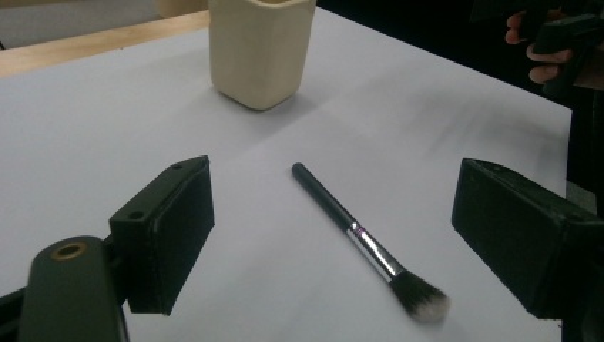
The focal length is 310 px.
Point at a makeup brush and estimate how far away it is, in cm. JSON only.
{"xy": [425, 301], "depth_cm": 19.0}
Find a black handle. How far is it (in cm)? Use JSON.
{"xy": [325, 200], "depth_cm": 24.3}
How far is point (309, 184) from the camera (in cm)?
25.3
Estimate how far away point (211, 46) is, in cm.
30.0
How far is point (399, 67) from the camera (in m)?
0.465
